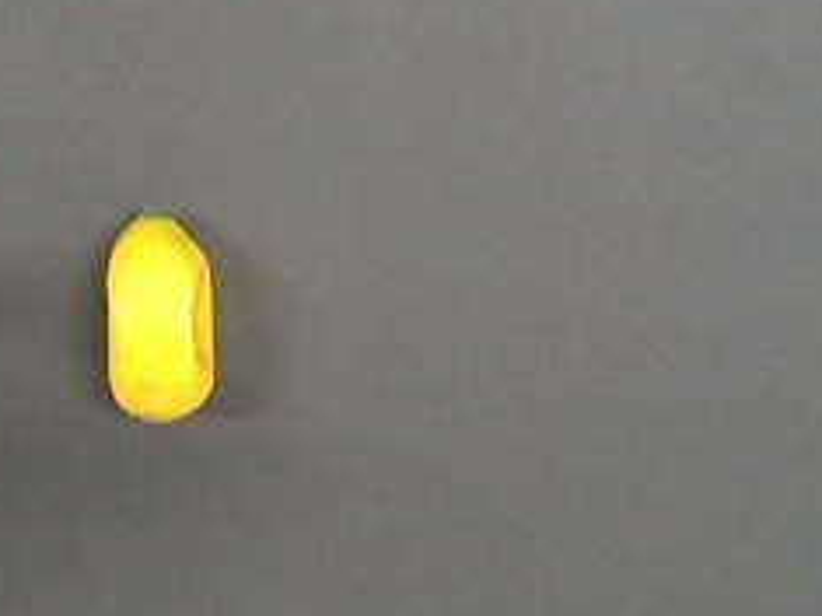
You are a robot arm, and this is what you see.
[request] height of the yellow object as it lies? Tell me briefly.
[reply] The yellow object stands 0.053 meters high.
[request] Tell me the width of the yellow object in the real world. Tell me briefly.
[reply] The real width of the yellow object is roughly 0.042 meters.
